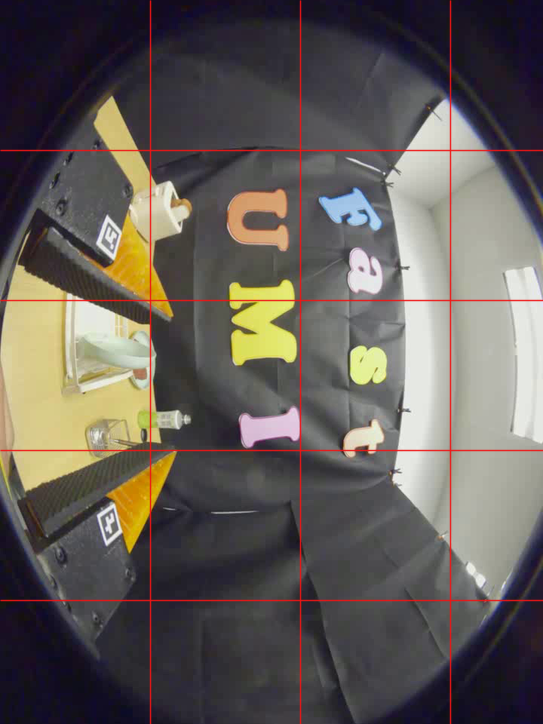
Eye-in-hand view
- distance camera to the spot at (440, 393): 45 inches
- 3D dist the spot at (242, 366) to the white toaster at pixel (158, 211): 27 inches
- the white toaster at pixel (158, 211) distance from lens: 21 inches
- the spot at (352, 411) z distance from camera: 42 inches
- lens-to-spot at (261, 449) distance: 39 inches
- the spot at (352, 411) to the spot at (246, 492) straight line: 27 inches
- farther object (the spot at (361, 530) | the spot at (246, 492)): the spot at (246, 492)
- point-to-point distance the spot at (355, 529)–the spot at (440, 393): 40 inches
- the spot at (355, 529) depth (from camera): 30 inches
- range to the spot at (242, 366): 38 inches
